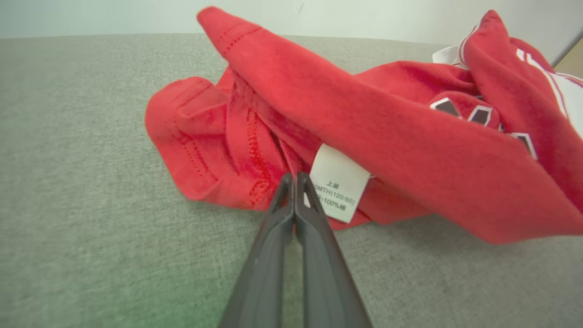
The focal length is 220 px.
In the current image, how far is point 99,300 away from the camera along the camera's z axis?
76 millimetres

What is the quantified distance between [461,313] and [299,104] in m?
0.118

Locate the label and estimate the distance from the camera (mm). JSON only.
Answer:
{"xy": [339, 187], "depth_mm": 98}

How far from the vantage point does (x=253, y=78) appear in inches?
3.66

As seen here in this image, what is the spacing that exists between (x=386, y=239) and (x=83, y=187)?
0.479 feet

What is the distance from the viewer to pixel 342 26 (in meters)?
0.483

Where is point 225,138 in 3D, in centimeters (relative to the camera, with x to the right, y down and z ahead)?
(-3.1, -0.9, 10.9)

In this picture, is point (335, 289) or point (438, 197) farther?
point (438, 197)

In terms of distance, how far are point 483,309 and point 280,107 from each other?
13.2cm

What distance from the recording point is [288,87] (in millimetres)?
92

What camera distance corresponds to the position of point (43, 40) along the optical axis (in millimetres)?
195

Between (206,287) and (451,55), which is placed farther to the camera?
(451,55)

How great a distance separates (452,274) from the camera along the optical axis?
0.106 metres

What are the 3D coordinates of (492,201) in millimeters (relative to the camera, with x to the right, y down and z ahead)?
(79, 17, 84)

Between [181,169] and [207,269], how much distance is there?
4.6cm

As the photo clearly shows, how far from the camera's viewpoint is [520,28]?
69.4 centimetres

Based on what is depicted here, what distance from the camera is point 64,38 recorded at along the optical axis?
0.203m

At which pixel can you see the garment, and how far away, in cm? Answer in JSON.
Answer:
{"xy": [364, 137], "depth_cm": 8.8}

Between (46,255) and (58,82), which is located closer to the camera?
(46,255)
